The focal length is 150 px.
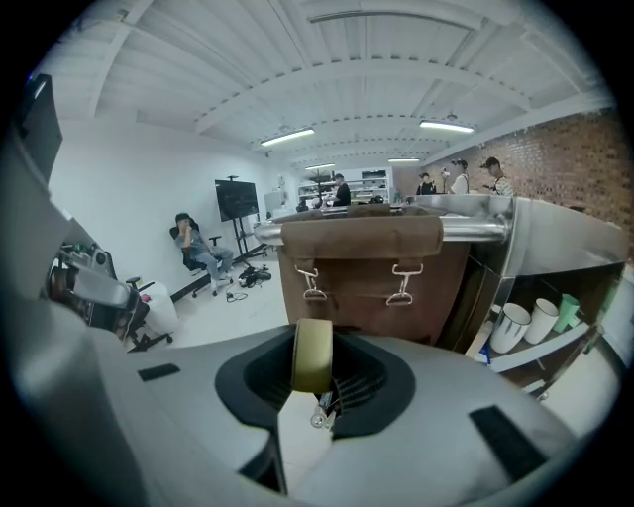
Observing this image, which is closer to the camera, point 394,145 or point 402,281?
point 402,281

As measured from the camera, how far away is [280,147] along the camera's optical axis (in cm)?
375.5

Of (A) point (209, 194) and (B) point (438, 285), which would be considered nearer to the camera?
(B) point (438, 285)

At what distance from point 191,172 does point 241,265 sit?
217.3cm

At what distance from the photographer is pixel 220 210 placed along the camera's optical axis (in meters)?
2.685

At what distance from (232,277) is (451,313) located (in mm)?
3085

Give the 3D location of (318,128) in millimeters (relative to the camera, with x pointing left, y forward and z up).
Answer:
(-17, 2964, 2947)

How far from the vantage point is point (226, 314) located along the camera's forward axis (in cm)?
170.9

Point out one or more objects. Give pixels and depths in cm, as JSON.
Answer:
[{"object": "flat olive roll", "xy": [313, 354], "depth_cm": 7.8}]

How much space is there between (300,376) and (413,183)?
17.693 feet

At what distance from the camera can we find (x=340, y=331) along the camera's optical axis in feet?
0.300

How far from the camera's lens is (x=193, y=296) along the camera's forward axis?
2019 mm

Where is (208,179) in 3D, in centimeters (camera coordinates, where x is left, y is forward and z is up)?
(225.2, 248.6, 147.5)

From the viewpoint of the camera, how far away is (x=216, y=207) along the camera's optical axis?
8.920 feet

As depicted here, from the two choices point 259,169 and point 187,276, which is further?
point 259,169

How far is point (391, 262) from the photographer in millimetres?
155

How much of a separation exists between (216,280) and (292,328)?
2.713 m

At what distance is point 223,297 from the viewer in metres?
2.056
